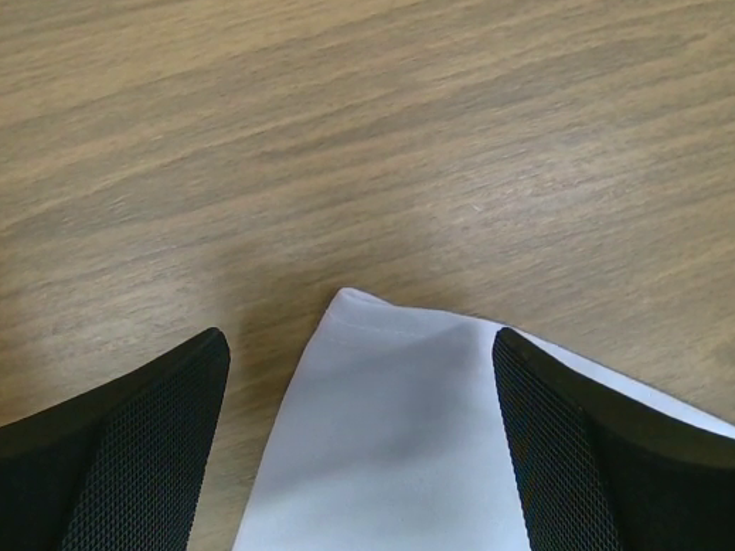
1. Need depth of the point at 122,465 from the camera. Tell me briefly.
The z-distance from the camera to the point at 122,465 is 0.092 meters.
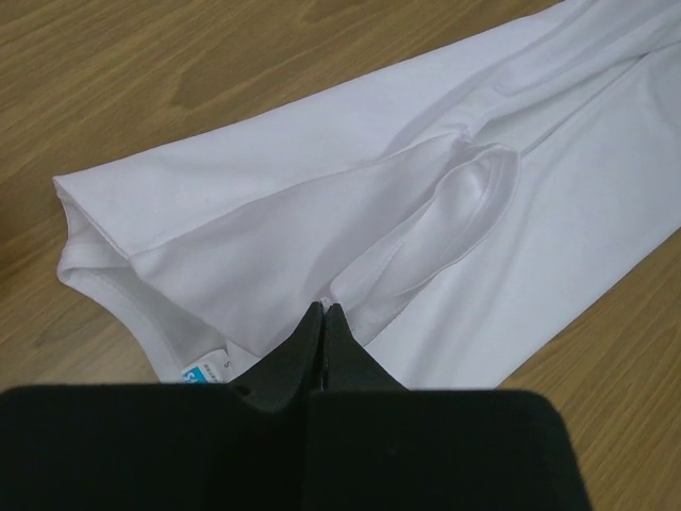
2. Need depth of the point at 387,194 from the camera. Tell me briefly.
The z-distance from the camera to the point at 387,194 is 0.256 meters.
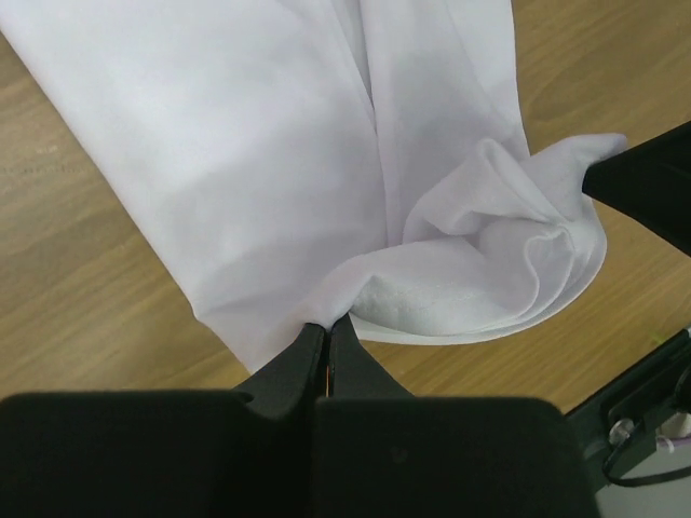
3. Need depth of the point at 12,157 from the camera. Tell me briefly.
The z-distance from the camera to the point at 12,157 is 0.170 meters.
